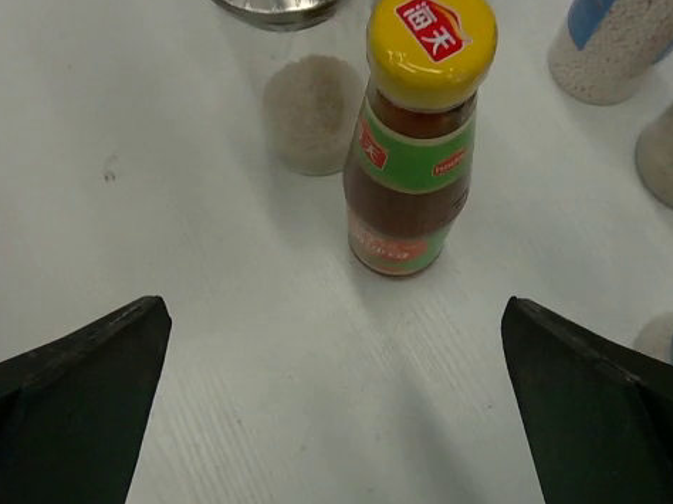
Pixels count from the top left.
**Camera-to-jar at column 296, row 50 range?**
Roughly 20.4 cm.

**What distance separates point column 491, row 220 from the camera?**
Roughly 31.5 cm.

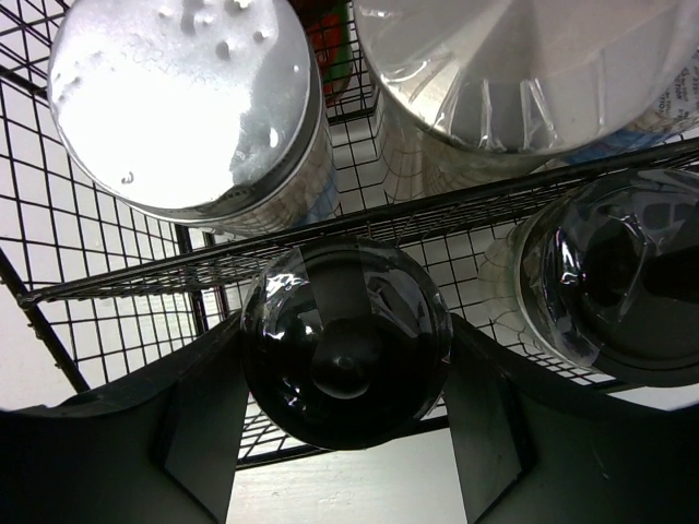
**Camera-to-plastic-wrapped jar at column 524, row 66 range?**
Roughly 8.0 cm.

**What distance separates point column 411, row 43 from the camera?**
Roughly 8.1 cm.

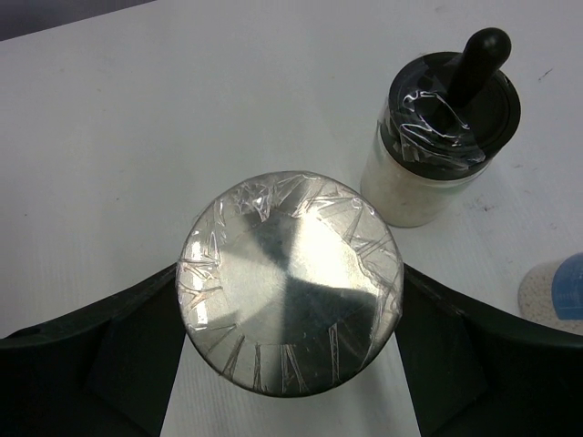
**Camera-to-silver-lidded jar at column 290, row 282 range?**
Roughly 10.4 cm.

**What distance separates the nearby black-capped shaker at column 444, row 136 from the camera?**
Roughly 16.0 cm.

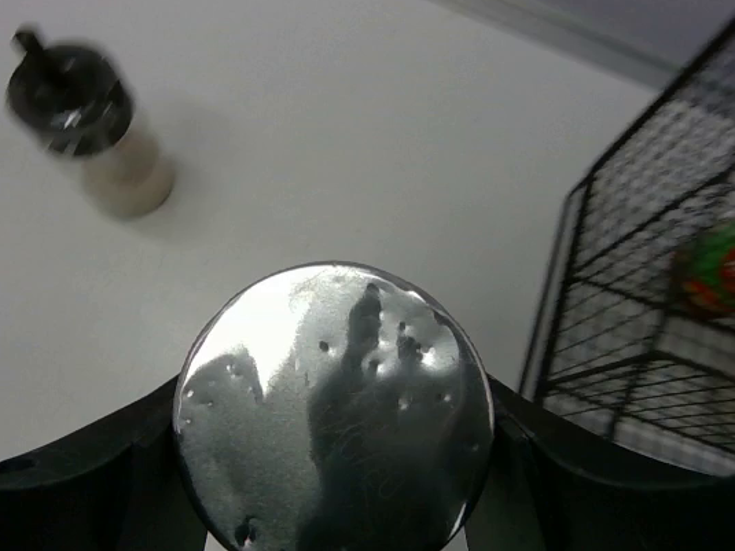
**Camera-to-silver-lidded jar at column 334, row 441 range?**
Roughly 9.3 cm.

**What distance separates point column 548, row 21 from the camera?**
Roughly 43.9 cm.

